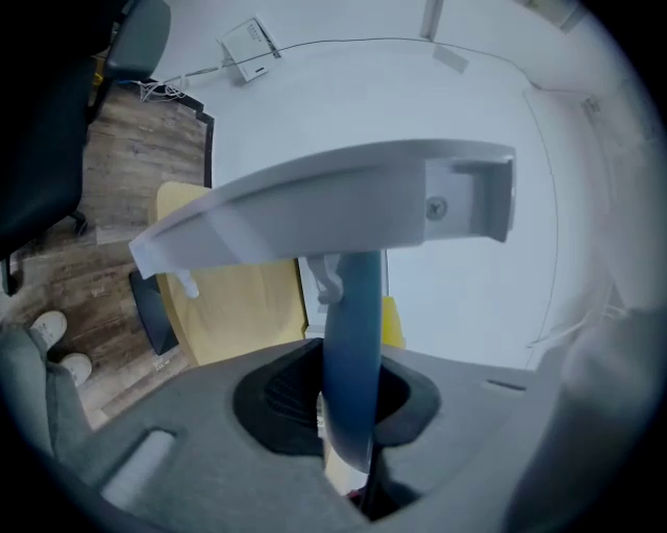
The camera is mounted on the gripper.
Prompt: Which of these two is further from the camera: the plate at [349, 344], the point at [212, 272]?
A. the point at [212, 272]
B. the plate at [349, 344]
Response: A.

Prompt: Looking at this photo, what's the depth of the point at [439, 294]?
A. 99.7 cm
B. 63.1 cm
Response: B.

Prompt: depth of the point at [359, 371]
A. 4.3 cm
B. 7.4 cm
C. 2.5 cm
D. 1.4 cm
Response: B.

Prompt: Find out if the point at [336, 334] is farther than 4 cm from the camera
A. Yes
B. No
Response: A.

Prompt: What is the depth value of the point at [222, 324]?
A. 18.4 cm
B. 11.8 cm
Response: A.

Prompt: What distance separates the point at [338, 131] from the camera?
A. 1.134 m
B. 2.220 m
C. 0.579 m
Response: C.

